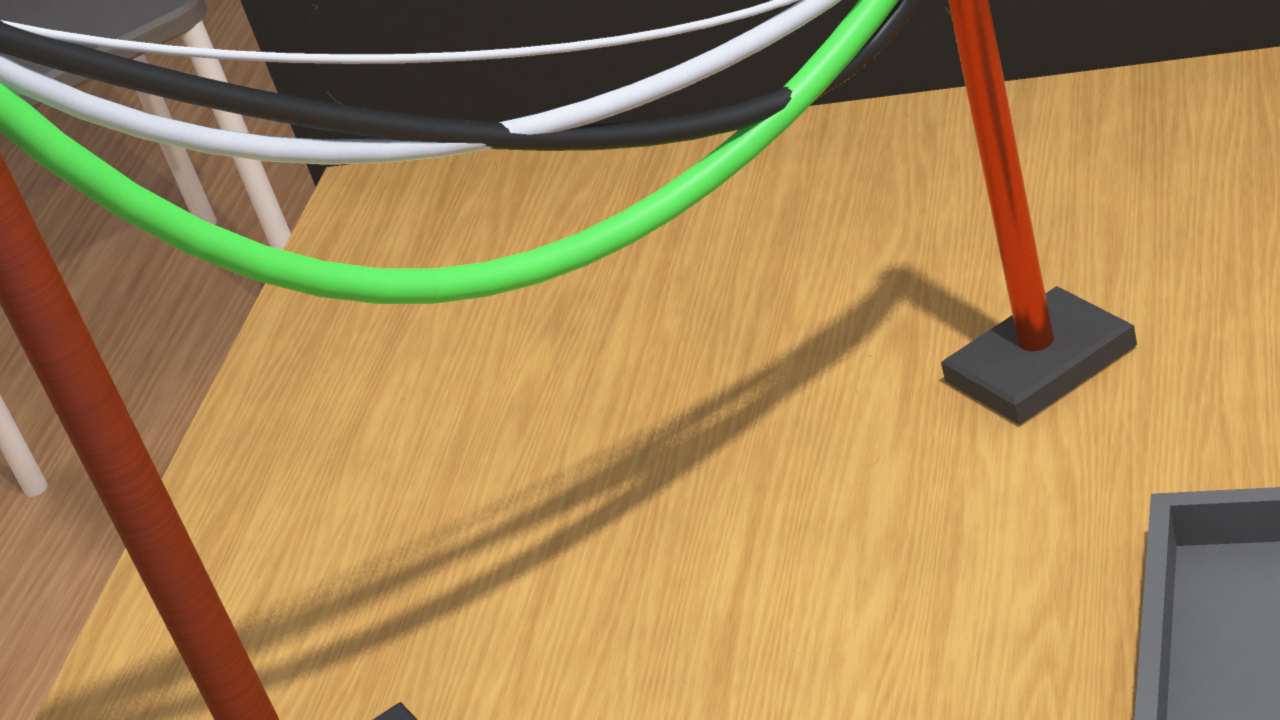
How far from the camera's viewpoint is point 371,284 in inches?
32.41

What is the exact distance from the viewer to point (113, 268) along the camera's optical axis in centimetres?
305.3

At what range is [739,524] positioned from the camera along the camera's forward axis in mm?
1011

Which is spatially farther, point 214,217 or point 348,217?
point 214,217

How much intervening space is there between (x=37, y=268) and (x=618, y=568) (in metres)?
0.34

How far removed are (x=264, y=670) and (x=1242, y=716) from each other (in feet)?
1.38

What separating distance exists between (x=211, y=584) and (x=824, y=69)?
1.007ft

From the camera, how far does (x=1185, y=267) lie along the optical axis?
3.529 ft

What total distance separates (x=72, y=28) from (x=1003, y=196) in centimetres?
177.6

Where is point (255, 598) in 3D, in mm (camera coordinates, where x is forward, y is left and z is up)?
(1058, 176, -109)

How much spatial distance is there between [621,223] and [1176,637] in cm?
26.5

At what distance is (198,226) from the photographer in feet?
2.55

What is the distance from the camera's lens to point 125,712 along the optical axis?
101.7 cm

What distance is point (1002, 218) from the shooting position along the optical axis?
990mm

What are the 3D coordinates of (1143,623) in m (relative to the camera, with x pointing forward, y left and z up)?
(0.865, -0.189, -0.099)

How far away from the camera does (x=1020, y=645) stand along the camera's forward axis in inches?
35.72

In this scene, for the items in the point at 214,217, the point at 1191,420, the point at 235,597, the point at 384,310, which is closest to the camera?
the point at 1191,420

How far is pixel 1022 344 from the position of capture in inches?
40.60

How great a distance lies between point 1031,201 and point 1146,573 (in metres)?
0.31

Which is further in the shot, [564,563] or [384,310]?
[384,310]

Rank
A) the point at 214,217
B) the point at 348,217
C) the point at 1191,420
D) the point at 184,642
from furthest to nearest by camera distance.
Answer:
the point at 214,217 → the point at 348,217 → the point at 1191,420 → the point at 184,642

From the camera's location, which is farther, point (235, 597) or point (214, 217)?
point (214, 217)

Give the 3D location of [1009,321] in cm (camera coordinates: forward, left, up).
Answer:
(105.2, -16.9, 1.8)
